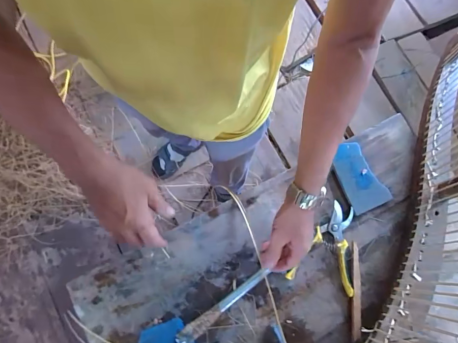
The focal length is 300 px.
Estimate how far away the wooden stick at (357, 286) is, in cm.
58.8
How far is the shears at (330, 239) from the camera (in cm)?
60.5
